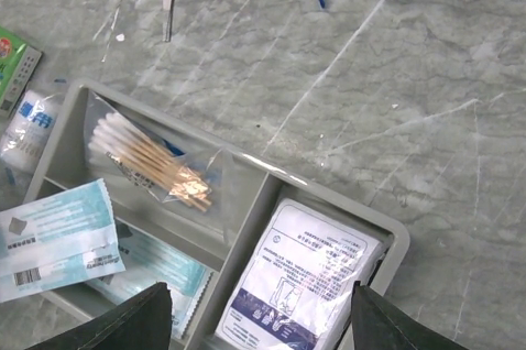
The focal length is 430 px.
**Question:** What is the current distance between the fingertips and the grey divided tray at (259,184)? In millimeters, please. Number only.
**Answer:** 122

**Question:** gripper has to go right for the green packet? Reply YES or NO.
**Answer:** NO

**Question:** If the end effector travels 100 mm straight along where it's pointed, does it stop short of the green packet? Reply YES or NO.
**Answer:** YES

